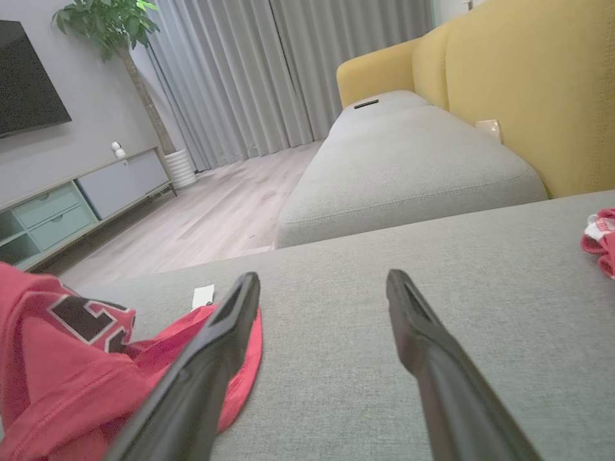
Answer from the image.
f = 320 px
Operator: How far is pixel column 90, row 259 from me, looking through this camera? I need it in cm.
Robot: Looks like 209.4 centimetres.
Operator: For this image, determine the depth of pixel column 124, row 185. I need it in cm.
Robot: Depth: 256.7 centimetres.
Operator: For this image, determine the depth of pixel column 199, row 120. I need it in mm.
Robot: I'd say 3921 millimetres.
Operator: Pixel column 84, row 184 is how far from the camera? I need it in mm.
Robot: About 2231 millimetres.
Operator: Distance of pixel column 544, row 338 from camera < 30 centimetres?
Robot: yes
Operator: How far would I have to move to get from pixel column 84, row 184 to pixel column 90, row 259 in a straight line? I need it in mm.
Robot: About 541 millimetres apart.
